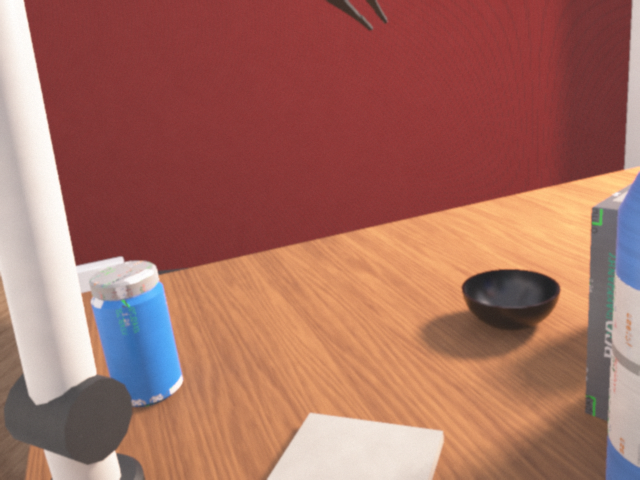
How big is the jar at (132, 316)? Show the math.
Physical span ≈ 12.8 cm
Endpoints: (119, 263), (154, 404)
Apparent span = sqrt((154 - 119)^2 + (404 - 263)^2) = 145 px
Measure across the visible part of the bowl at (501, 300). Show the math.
Physical span ≈ 8.5 cm
Endpoints: (464, 300), (557, 300)
Apparent span = 557 - 464 = 93 px
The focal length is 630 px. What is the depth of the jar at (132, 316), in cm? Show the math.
Depth = focal length * physical span / apparent span = 630 * 12.8 / 145 = 55.6 cm
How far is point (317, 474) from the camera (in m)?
0.434
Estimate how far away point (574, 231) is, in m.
0.845
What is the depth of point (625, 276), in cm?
34.2
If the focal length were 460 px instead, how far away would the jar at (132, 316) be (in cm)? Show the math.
Depth = focal length * physical span / apparent span = 460 * 12.8 / 145 = 40.6 cm
